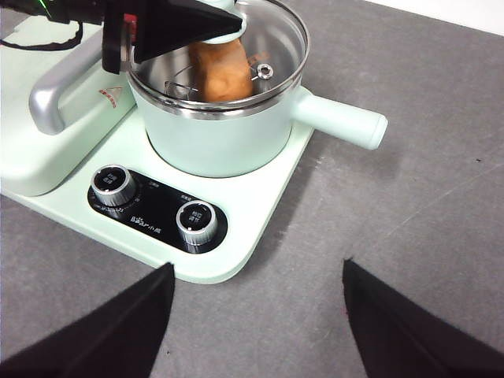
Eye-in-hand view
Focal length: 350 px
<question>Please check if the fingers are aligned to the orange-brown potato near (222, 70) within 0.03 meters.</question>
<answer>no</answer>
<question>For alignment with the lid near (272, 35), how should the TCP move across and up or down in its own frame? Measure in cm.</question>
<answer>right: 1.2 centimeters, then up: 8.4 centimeters</answer>
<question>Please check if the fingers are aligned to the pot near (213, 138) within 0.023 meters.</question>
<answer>no</answer>
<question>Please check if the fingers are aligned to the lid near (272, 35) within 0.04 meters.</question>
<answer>no</answer>
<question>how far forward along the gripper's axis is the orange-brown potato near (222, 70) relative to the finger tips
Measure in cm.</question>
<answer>21.9 centimeters</answer>
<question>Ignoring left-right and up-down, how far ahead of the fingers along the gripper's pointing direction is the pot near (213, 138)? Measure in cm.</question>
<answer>18.3 centimeters</answer>
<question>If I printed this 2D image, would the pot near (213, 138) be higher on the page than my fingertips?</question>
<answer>yes</answer>
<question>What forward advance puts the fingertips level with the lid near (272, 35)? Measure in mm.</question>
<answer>256 millimeters</answer>
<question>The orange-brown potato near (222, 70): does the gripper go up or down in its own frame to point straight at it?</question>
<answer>up</answer>
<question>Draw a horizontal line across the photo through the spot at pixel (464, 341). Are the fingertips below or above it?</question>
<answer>above</answer>
